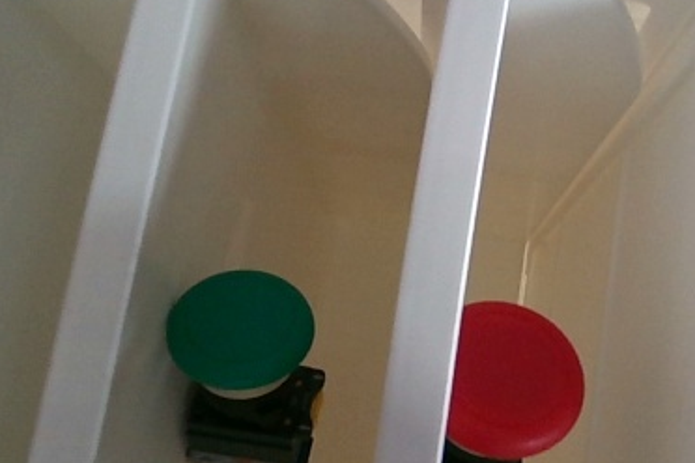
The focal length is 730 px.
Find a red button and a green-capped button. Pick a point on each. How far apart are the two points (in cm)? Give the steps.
Red button: at (518, 374), depth ~ 17.5 cm
Green-capped button: at (240, 327), depth ~ 19.1 cm
Difference in the image plane ~ 7.2 cm
Depth difference = 19.1 - 17.5 = 1.6 cm
Distance = sqrt(difference in the image plane**2 + depth difference**2) = sqrt(7.2**2 + 1.6**2) = 7.4 cm
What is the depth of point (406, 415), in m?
0.134
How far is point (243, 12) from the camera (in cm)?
18.7
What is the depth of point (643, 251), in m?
0.201
